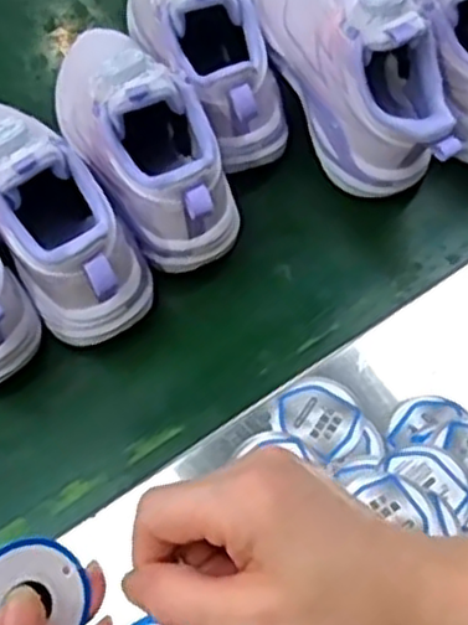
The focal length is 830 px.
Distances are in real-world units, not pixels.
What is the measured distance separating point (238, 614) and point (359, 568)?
0.139 ft

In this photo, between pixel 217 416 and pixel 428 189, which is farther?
pixel 428 189

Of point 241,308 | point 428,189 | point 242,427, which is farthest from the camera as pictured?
point 428,189

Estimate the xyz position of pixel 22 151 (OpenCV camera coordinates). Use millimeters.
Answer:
(-119, -91, 460)

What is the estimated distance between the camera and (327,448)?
0.45 meters

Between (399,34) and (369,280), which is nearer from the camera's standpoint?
(399,34)

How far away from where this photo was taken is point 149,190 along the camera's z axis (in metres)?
0.48

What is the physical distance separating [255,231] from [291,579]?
12.12 inches

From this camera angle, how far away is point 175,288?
0.54 metres

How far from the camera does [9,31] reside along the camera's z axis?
28.53 inches

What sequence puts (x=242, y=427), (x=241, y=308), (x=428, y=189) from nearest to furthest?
(x=242, y=427) < (x=241, y=308) < (x=428, y=189)

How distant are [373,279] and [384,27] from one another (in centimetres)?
15.4

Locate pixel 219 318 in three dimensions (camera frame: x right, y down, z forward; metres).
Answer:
(-0.010, 0.003, 0.522)

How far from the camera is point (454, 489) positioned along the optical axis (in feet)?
1.41

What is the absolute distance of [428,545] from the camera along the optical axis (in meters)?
0.30

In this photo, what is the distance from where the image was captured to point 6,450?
484 millimetres

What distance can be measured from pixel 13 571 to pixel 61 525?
158 millimetres

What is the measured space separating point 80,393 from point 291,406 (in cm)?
13.0

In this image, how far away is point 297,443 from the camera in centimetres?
45.3

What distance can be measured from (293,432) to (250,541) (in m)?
0.18

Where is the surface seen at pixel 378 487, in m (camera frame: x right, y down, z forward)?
(0.072, 0.088, 0.432)

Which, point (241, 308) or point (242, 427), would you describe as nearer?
point (242, 427)

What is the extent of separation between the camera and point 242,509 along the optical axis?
0.936 feet
